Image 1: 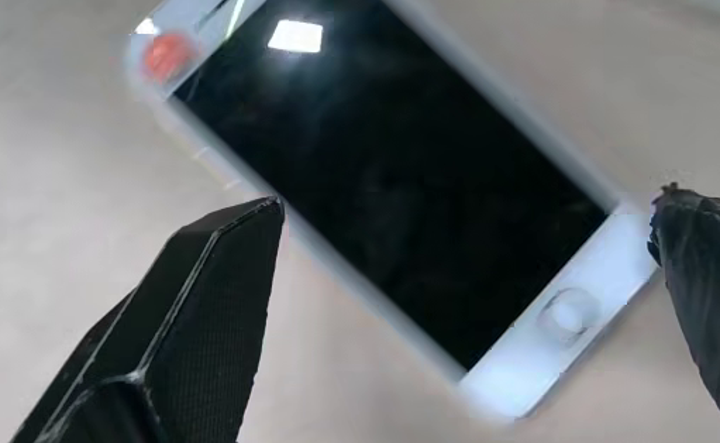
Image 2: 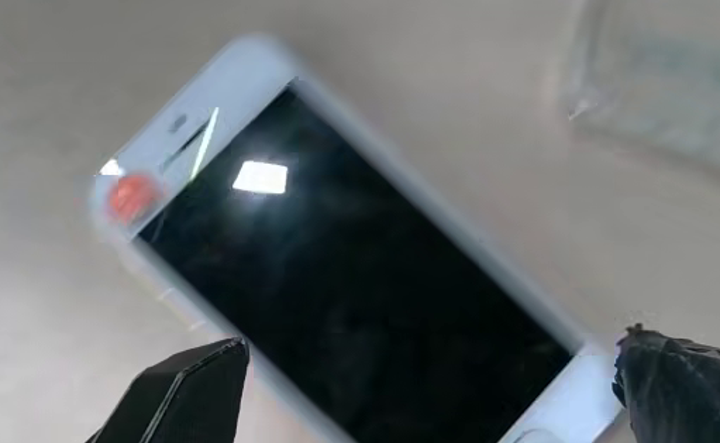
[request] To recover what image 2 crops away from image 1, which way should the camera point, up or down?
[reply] down
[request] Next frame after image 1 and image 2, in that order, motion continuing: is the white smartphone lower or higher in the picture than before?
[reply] lower
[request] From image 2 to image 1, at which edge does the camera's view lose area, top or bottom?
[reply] top
